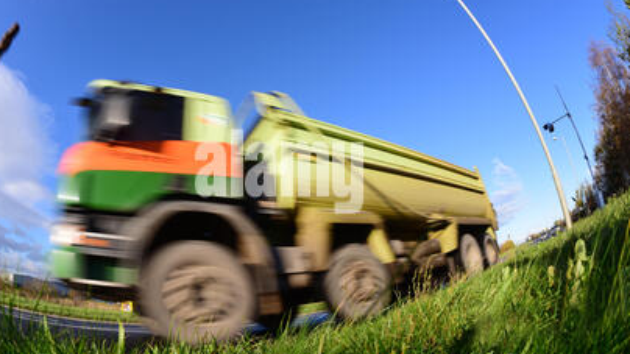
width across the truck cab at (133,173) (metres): 2.68
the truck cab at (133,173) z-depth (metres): 4.09
